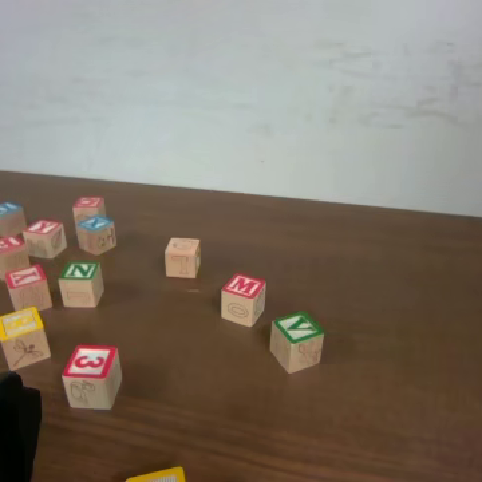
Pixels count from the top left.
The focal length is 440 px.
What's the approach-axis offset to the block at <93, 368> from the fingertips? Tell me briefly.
Close to 15.6 cm.
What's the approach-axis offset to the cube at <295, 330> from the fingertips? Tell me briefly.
Close to 20.2 cm.
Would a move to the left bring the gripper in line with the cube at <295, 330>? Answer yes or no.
no
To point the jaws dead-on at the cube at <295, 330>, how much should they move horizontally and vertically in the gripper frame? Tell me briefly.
Go 4.1 cm right and 12.9 cm down.
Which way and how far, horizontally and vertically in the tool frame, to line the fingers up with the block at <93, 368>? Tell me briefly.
You'd move 10.0 cm left and 12.8 cm down.
